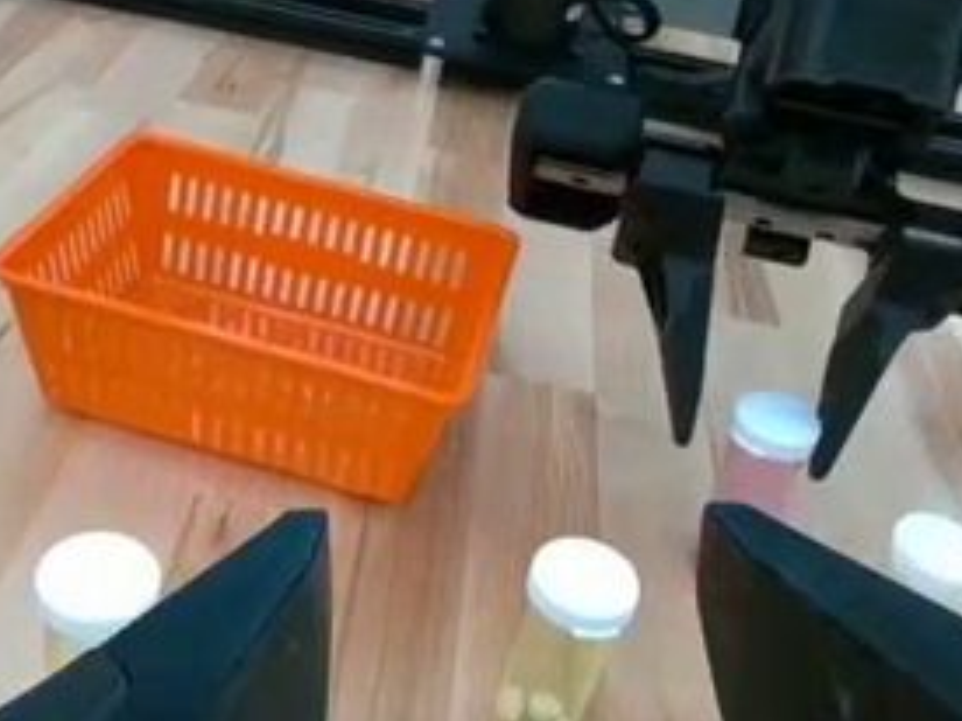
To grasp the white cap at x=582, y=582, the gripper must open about 1.0 inches.
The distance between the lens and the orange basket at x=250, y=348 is 13.1 inches.
